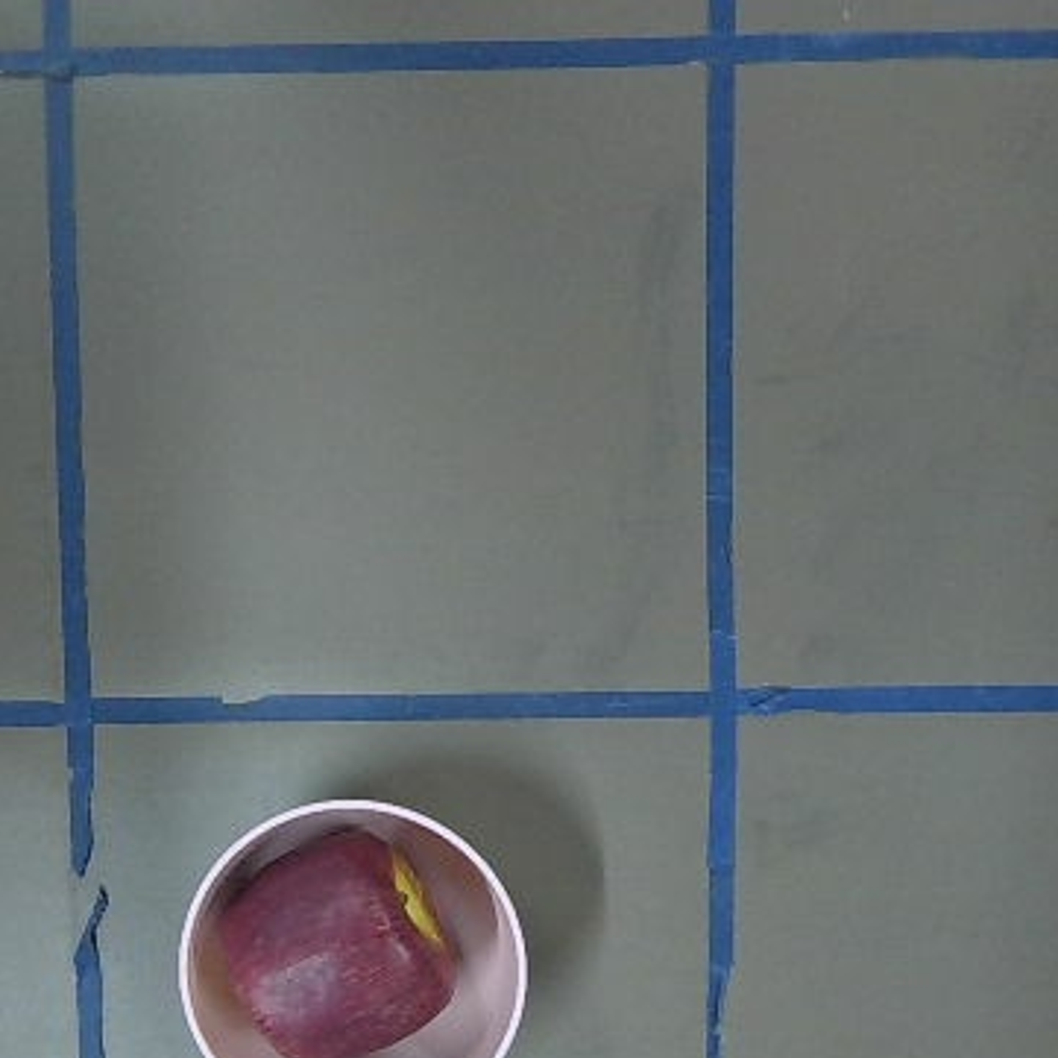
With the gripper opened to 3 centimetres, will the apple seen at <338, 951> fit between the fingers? no
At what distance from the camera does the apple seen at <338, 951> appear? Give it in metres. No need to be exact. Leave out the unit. 0.49
